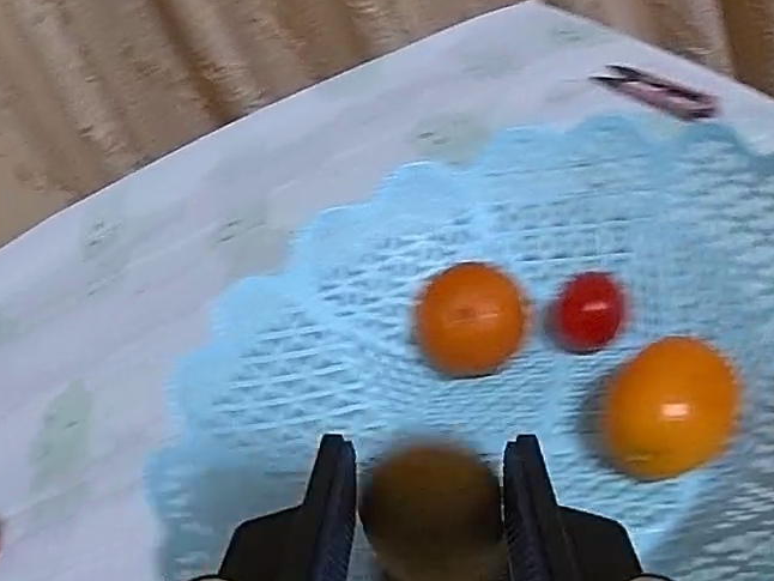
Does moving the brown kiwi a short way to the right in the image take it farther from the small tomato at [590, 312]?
no
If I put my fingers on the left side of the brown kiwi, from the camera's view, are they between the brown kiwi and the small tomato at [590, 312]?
no
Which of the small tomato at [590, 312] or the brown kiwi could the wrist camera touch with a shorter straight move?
the brown kiwi
